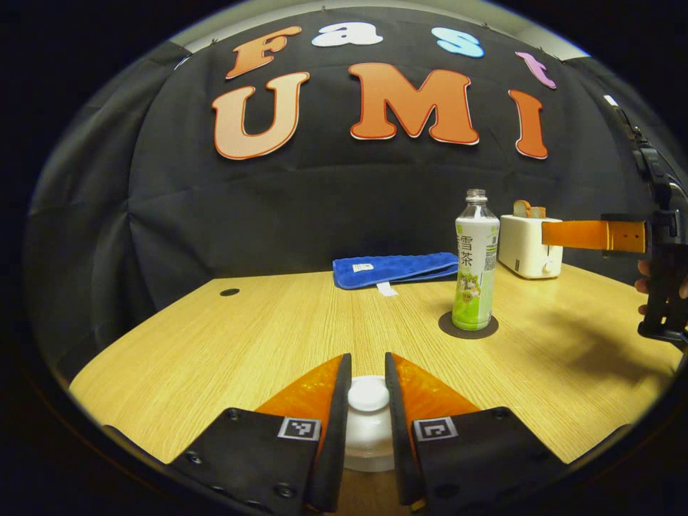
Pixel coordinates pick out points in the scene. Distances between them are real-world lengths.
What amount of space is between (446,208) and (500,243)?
0.20 m

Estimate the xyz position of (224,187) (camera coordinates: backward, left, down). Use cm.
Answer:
(-58.8, 35.9, -23.7)

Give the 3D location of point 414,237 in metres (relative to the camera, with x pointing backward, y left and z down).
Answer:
(-0.617, -0.197, -0.066)

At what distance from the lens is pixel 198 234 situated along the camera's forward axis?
61.7cm

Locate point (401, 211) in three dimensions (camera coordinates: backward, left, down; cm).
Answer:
(-59.7, -15.5, -14.6)

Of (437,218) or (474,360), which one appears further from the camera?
(437,218)

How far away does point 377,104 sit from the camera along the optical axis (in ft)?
1.60

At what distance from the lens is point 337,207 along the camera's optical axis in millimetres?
609

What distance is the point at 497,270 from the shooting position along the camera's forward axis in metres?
0.53

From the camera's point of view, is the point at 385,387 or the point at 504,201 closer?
the point at 385,387

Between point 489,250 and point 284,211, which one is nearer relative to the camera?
point 489,250

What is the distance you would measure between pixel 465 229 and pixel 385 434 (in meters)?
0.26

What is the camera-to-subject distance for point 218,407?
0.553 feet

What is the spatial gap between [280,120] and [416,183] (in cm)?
43.8

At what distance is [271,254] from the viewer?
671 mm

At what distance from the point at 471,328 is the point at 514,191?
504 mm

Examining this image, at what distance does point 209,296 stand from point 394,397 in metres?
0.60

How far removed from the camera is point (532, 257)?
39.0 centimetres

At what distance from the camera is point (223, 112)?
1.619ft

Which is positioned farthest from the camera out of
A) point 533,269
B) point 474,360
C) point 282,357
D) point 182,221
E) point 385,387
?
point 182,221

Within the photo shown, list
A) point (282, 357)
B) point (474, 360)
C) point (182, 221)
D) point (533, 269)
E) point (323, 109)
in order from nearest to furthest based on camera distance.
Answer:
1. point (474, 360)
2. point (282, 357)
3. point (533, 269)
4. point (323, 109)
5. point (182, 221)

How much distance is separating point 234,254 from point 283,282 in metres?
0.20

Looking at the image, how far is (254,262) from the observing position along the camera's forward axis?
0.68 metres
